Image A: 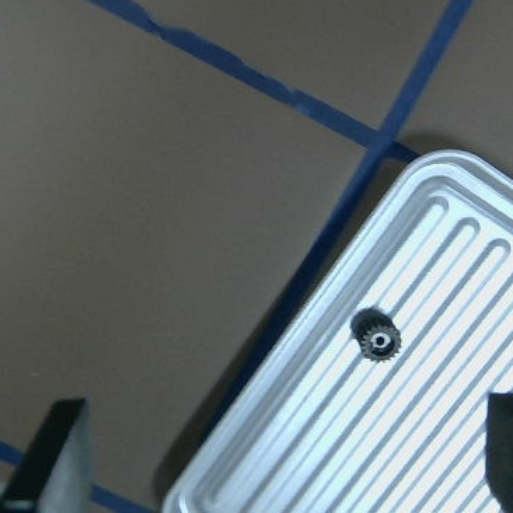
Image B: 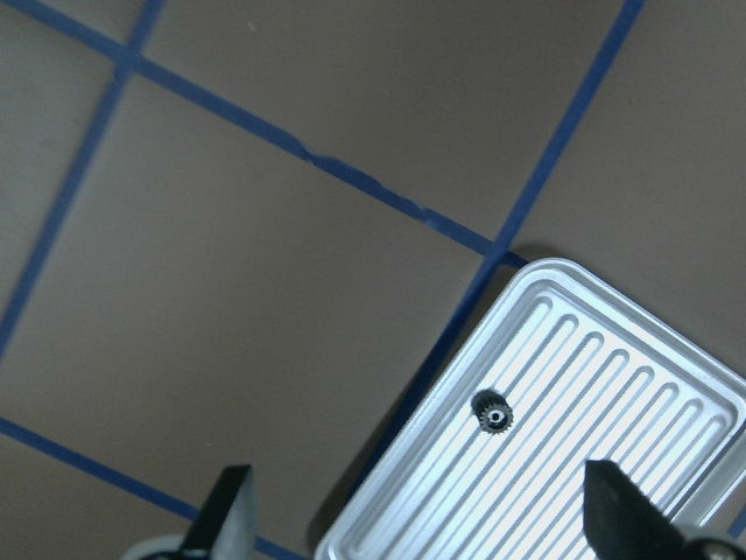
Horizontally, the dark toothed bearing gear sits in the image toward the right.
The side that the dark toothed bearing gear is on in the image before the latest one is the right.
